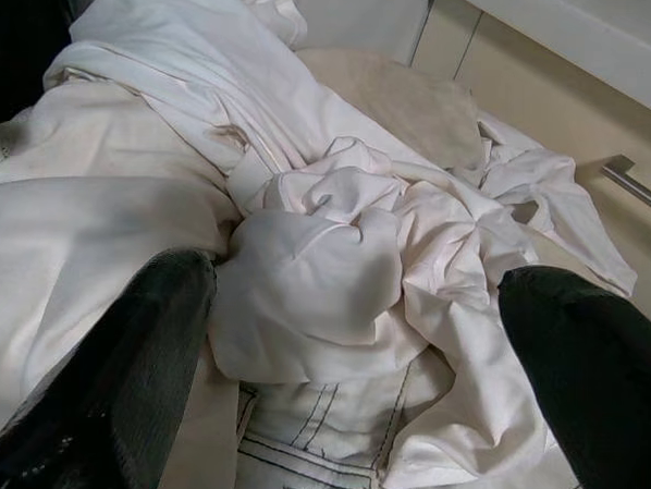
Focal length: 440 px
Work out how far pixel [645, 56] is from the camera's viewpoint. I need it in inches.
around 13in
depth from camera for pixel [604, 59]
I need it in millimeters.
around 348mm
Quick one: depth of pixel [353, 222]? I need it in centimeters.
around 19cm
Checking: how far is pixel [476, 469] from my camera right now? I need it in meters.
around 0.16m
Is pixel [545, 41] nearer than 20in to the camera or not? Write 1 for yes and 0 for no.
1
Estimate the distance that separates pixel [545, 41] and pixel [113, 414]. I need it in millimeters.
around 435mm
